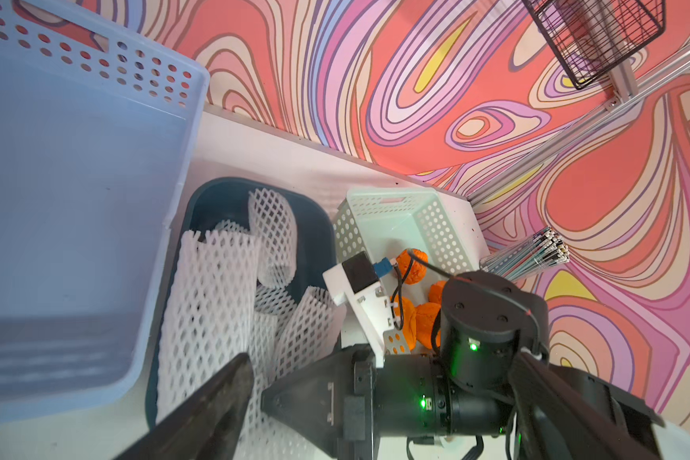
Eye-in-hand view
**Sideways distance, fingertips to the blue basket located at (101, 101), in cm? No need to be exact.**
34 centimetres to the left.

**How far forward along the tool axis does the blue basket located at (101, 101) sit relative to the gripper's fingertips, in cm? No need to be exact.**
~28 centimetres.

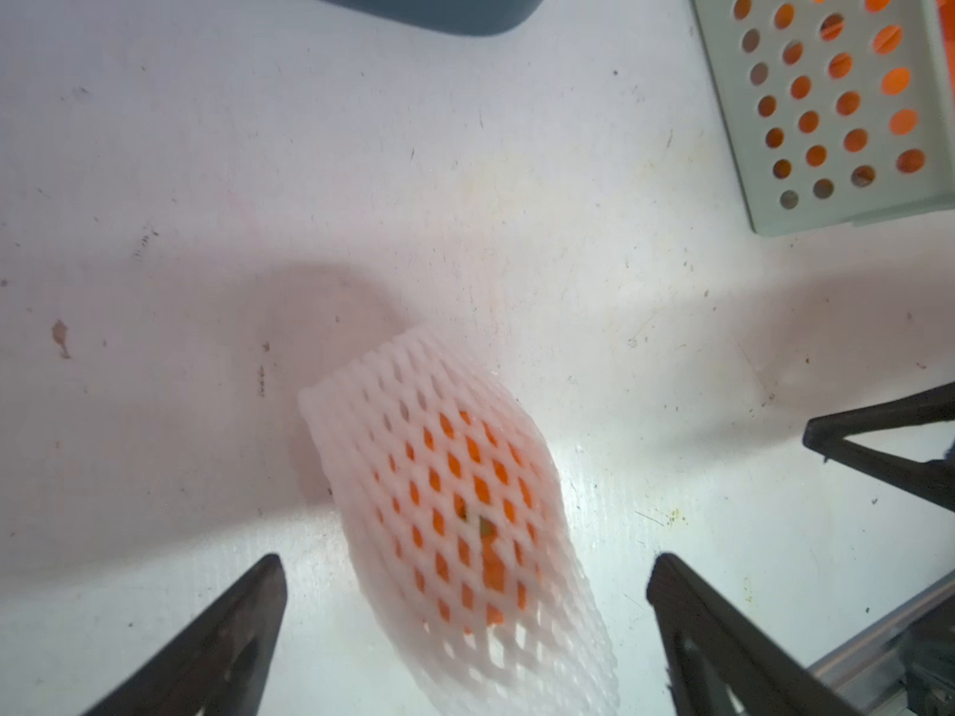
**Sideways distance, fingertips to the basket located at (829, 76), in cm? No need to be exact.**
15 centimetres to the right.

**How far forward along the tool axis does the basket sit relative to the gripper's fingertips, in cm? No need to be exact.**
~14 centimetres.

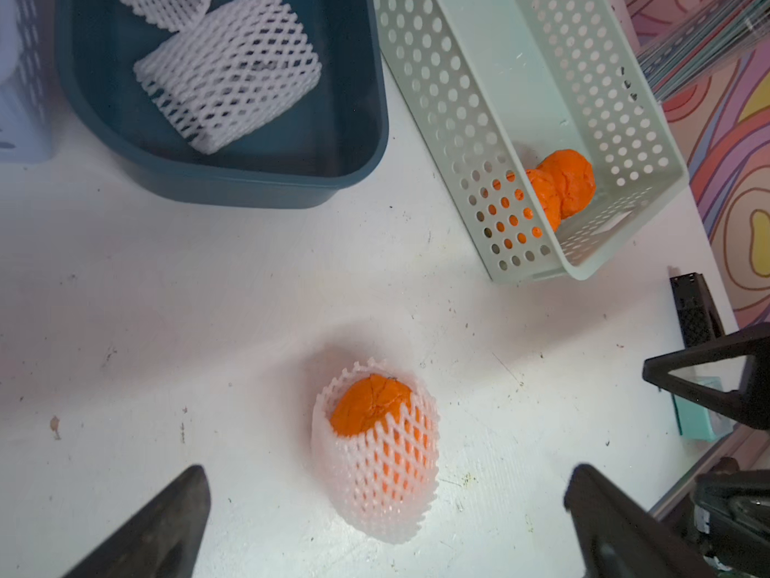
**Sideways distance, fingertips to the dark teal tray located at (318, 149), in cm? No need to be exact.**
5 centimetres to the left.

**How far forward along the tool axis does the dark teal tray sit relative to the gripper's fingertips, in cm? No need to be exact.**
~23 centimetres.

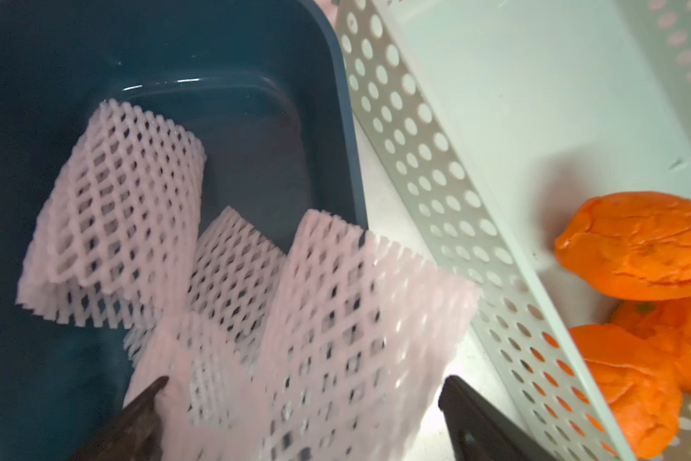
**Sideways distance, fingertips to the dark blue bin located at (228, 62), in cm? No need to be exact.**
5 centimetres to the left.

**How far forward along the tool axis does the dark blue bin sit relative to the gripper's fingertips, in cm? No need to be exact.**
~14 centimetres.

